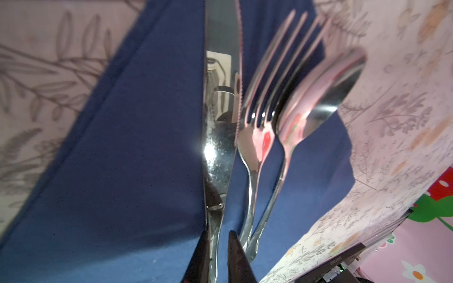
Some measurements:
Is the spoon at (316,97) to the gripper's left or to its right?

right

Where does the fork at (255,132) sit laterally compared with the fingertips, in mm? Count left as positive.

-18

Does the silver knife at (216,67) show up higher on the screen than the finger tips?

yes

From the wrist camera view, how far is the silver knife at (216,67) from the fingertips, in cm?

8.7

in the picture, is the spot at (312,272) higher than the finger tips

no

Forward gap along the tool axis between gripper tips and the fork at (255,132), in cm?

0.8

